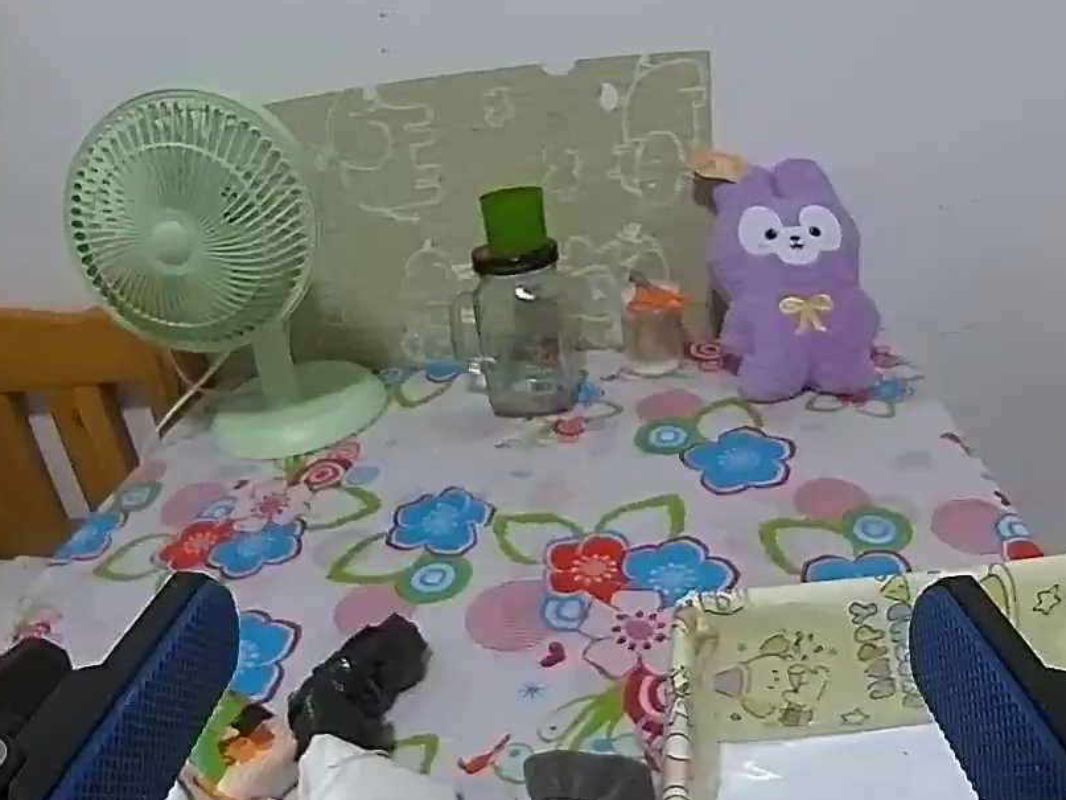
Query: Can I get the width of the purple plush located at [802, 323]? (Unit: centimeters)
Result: Approx. 12.1 cm.
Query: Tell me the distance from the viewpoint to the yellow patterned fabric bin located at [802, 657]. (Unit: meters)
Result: Approx. 0.312 m.
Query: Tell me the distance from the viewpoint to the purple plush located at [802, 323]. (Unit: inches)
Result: Approx. 25.7 in.
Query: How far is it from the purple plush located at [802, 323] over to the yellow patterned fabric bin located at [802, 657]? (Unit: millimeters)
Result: Approx. 383 mm.
